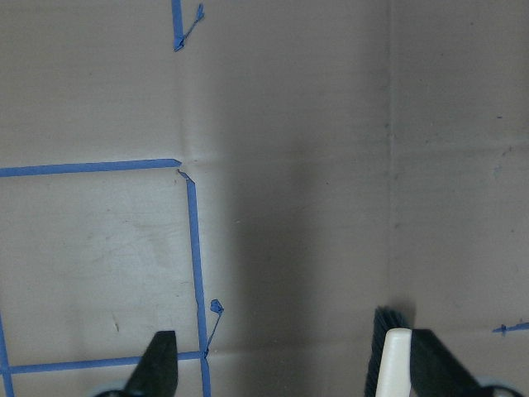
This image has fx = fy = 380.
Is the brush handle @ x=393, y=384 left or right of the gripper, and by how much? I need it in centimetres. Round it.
That's 13 centimetres right.
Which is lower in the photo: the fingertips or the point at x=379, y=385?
In the photo, the point at x=379, y=385 appears lower than the fingertips.
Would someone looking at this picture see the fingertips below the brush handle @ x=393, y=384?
No.
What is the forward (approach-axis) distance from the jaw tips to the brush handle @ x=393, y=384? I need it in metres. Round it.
Roughly 0.26 metres.
